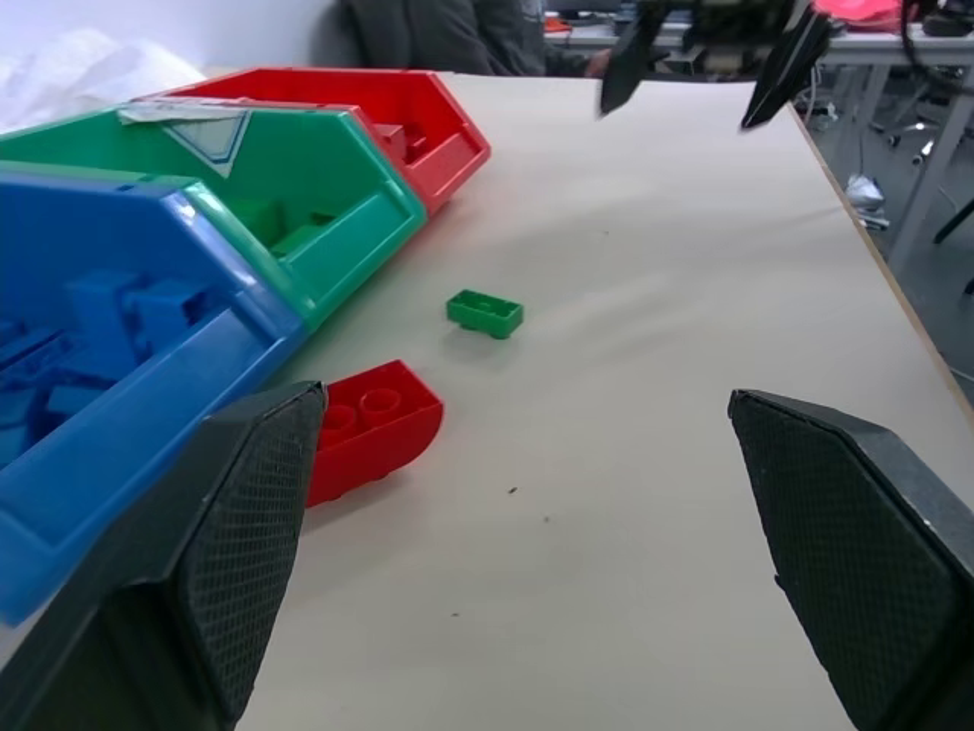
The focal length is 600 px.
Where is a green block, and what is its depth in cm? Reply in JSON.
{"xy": [475, 311], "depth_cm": 26.2}
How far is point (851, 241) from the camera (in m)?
0.339
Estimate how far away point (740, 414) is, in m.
0.100
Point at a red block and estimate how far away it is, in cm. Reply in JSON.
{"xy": [384, 418], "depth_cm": 18.8}
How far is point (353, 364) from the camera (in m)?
0.252
